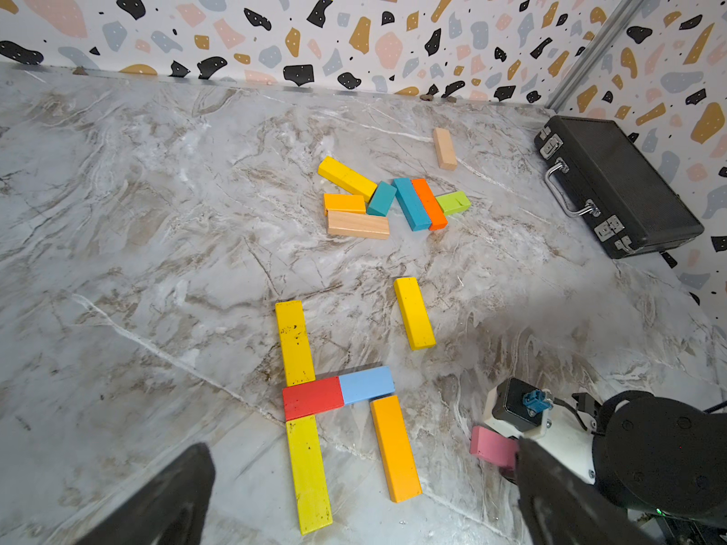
Operator: Between the surface at (556, 71) and the surface at (600, 393), what's closest to the camera?
Robot: the surface at (600, 393)
Operator: What distance separates the surface at (98, 279) from the camera (cm)? Round it. Don't use digits.
Robot: thirty-three centimetres
Operator: Next: the surface at (261, 480) or the surface at (29, 65), which is closer to the camera?
Robot: the surface at (261, 480)
Operator: How far do you reckon the surface at (365, 314) is from the surface at (556, 71) (cm)? Round it. Don't use digits.
Robot: seventy-eight centimetres
Operator: What's the distance from my viewpoint to the surface at (365, 314) (cm)? Round it. Don't use digits.
Robot: thirty-nine centimetres
Operator: Is it more than 80 centimetres from the camera to the surface at (181, 241)? Return a boolean.
Robot: false
Operator: In the actual world, the surface at (600, 393) is how far from the surface at (29, 65) (cm)? Round it. Don't use digits.
Robot: ninety-two centimetres
